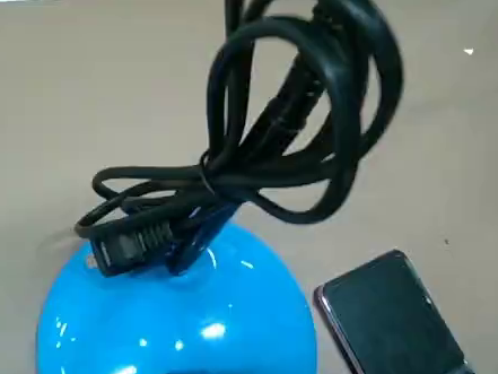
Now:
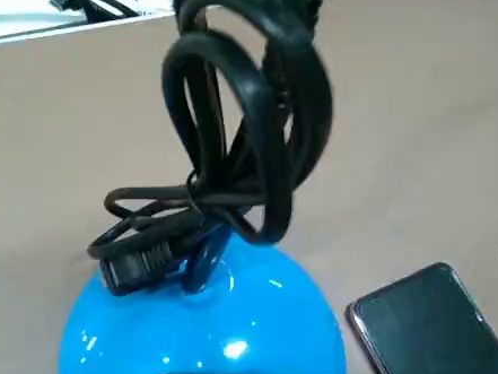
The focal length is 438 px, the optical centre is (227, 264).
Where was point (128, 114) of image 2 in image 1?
[99, 92]
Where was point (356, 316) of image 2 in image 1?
[324, 299]
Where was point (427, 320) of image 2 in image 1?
[385, 302]
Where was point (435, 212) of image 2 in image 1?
[390, 204]
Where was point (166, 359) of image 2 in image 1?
[147, 343]
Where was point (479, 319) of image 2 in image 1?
[428, 301]
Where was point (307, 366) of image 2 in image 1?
[282, 346]
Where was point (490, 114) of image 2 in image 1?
[435, 116]
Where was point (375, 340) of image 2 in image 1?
[341, 322]
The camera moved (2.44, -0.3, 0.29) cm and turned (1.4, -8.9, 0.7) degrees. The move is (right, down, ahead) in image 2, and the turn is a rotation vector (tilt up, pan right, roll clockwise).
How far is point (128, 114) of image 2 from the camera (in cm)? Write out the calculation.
Same point in image 1: (99, 92)
Lens distortion: small
With the camera's turn undone = (99, 92) rotated by (-1.4, 8.9, -0.7) degrees = (169, 111)
Disparity in x = 169 - 128 = 41 px
Pixels from centre = 169 - 227 = -58 px
Depth = (focal length * move right - pixels from centre * move ahead) / disparity = (438 * 2.44 - (-58) * 0.29) / 41 = (1068.72 - (-16.82)) / 41 = 1085.54 / 41 = 26.5 cm
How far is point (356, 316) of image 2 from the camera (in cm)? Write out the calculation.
Same point in image 1: (324, 299)
Lens distortion: small
With the camera's turn undone = (324, 299) rotated by (-1.4, 8.9, -0.7) degrees = (399, 310)
Disparity in x = 399 - 356 = 43 px
Pixels from centre = 399 - 227 = 172 px
Depth = (focal length * move right - pixels from centre * move ahead) / disparity = (438 * 2.44 - 172 * 0.29) / 43 = (1068.72 - 49.88) / 43 = 1018.84 / 43 = 23.7 cm
